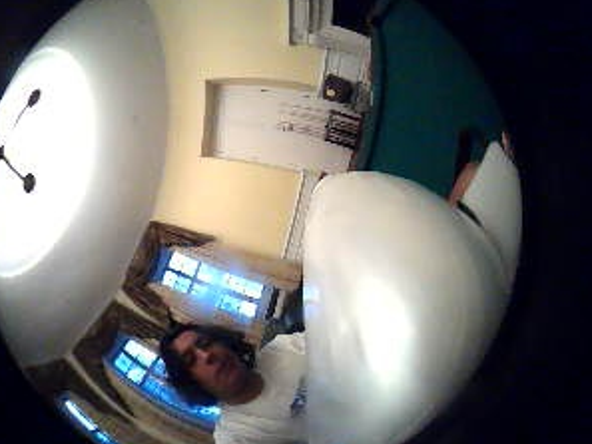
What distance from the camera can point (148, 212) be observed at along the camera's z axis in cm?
222.0

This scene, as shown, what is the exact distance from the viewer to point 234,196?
2.455 meters

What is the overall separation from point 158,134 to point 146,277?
281.2cm

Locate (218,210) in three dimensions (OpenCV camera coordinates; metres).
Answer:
(-1.327, -0.207, 2.429)

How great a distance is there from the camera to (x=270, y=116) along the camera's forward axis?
2285 mm

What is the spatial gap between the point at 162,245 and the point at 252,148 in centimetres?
245.9

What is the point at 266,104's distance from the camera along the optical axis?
2204 mm

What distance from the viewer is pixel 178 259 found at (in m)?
2.530

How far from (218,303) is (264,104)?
3.791 m

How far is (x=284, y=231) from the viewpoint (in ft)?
8.385

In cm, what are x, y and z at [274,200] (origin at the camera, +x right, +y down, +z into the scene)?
(-35.3, -36.5, 252.7)

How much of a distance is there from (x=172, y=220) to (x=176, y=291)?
4.517ft

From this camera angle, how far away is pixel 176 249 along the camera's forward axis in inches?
84.13

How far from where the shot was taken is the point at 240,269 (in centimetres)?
221.3

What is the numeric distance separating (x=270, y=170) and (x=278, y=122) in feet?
2.803

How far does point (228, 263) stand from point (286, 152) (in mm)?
2078

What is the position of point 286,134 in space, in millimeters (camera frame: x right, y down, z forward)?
(-111, -1484, 2398)

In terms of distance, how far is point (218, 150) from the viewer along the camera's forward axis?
2.401m
